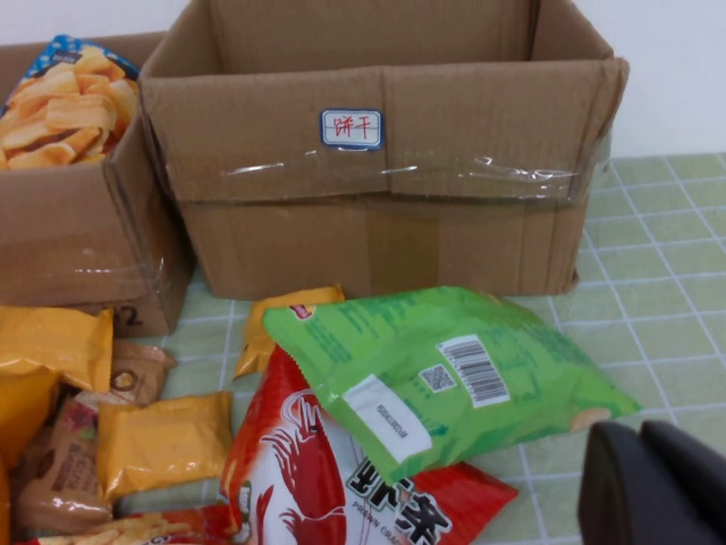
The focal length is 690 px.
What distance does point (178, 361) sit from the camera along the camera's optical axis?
49.0 centimetres

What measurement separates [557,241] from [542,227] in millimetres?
18

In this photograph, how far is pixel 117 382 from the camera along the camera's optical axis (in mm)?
453

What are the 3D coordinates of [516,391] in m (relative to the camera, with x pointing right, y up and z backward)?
(0.080, -0.053, -0.354)

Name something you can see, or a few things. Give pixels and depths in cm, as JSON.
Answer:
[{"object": "green bag", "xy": [442, 363], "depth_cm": 34.0}]

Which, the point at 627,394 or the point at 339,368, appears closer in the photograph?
the point at 339,368

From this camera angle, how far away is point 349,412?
0.332 meters

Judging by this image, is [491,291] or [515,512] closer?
[515,512]

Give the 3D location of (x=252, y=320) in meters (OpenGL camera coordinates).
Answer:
(-0.077, -0.024, -0.490)

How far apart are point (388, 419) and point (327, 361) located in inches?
2.14

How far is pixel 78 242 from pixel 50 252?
0.069 ft

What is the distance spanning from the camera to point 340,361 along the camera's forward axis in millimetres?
356

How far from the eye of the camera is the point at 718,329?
47.4cm

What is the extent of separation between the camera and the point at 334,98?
396 millimetres

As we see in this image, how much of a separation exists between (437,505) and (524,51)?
0.364 m

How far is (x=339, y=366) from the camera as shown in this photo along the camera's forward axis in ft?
1.162

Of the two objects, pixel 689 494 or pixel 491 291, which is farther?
pixel 491 291

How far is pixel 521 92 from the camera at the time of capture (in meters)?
0.388
